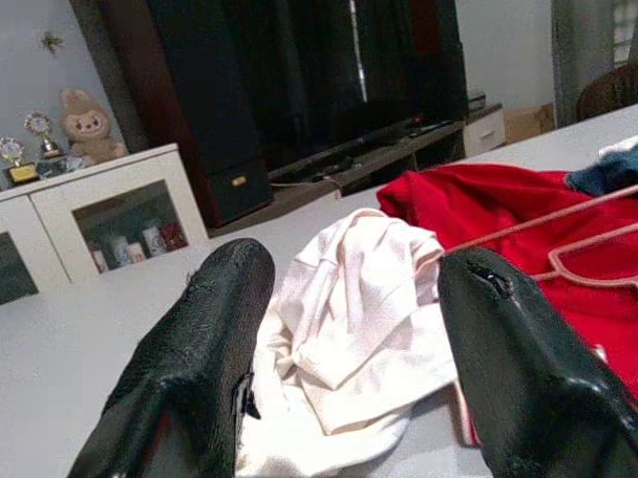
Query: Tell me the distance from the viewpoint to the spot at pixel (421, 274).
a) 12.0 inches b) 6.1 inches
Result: a
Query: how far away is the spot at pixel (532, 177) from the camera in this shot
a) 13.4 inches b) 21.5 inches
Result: b
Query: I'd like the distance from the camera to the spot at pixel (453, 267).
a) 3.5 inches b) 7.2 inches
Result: a
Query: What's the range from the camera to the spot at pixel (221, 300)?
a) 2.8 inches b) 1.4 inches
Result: a
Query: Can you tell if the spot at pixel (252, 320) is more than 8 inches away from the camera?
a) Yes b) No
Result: b
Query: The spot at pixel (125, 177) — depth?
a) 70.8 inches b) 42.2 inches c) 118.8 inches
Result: b
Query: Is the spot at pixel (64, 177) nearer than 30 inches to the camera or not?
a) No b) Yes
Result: a
